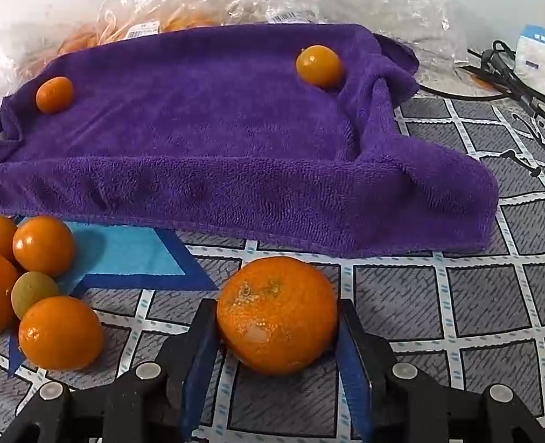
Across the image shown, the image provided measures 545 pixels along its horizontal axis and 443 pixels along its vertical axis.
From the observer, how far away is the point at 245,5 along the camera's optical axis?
0.310m

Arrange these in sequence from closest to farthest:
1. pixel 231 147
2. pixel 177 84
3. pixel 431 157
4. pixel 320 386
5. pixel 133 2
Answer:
1. pixel 320 386
2. pixel 431 157
3. pixel 231 147
4. pixel 177 84
5. pixel 133 2

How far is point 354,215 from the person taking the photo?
0.131m

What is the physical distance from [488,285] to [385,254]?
0.050 metres

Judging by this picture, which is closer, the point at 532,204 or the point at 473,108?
the point at 532,204

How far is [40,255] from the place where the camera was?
12.9 cm

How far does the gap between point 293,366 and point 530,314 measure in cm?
10.6

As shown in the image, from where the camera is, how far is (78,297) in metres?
0.137

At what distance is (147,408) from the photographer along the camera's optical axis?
63 millimetres

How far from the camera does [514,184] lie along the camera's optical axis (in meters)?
0.156

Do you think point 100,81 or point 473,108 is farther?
point 100,81

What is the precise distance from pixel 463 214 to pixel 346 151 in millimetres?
69

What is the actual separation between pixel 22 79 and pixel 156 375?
41.2 cm

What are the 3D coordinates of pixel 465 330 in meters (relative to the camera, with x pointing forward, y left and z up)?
(0.111, -0.076, -0.043)

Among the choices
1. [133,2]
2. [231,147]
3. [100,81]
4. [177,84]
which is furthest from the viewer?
[133,2]

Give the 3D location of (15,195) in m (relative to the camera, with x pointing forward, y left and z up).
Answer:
(0.160, 0.160, 0.017)

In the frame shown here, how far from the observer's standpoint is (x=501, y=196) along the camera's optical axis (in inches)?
6.01

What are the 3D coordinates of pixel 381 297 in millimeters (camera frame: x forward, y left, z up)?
(127, -44, -31)

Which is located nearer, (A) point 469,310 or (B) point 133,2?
(A) point 469,310

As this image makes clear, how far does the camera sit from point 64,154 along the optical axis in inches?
8.10

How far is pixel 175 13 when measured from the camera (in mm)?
327

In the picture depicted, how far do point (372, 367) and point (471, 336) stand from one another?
6.3 cm

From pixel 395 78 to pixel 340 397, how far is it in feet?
0.571
